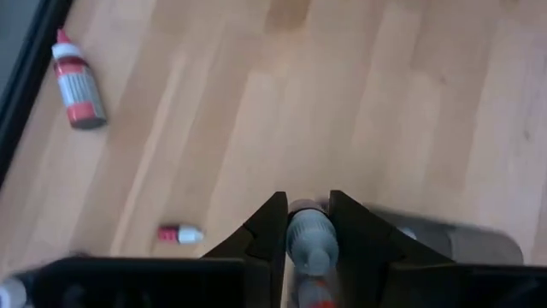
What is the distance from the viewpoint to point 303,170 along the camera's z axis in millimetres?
329

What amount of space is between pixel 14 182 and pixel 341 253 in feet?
1.313

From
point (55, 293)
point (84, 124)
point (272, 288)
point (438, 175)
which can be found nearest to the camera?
point (55, 293)

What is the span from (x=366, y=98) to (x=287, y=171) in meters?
0.132

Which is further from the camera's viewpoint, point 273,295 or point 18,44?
point 18,44

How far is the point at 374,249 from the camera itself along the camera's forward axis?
0.064 m

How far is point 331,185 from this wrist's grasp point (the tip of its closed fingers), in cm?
22.6

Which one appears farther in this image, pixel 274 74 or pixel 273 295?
pixel 274 74

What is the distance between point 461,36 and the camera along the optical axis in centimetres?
35.3

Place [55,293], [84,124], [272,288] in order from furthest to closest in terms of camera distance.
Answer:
[84,124], [272,288], [55,293]

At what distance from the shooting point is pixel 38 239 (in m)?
0.310

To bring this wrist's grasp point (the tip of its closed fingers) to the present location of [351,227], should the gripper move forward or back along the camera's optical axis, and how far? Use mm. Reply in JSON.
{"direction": "back", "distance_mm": 34}

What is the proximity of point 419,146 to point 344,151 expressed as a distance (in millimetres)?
93

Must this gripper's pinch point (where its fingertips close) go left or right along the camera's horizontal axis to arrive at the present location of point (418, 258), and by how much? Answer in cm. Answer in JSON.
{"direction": "right", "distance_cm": 2.0}

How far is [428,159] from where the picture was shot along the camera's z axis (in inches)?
13.20

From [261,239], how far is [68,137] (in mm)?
355

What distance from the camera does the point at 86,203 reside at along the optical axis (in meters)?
0.316

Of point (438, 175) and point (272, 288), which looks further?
point (438, 175)

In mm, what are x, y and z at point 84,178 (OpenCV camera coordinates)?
(-223, 25, 319)

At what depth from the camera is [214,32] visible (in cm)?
34.3

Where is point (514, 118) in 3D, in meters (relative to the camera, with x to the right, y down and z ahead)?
(0.300, -0.048, 0.344)

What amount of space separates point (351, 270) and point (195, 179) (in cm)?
28.0

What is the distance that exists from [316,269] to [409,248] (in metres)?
0.029

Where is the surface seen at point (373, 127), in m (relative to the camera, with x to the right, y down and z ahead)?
(0.119, -0.035, 0.337)

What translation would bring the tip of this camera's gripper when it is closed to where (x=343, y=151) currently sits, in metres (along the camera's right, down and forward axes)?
(0.070, -0.026, 0.223)

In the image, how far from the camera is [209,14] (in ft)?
1.131

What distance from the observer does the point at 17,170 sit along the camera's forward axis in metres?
0.317
